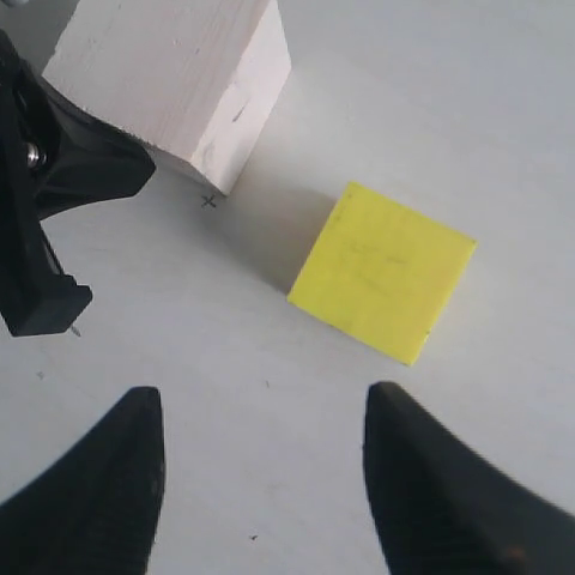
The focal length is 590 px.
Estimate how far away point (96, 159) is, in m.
0.23
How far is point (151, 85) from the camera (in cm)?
25.3
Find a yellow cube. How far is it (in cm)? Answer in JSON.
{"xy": [382, 270], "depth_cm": 25.2}
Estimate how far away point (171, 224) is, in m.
0.33
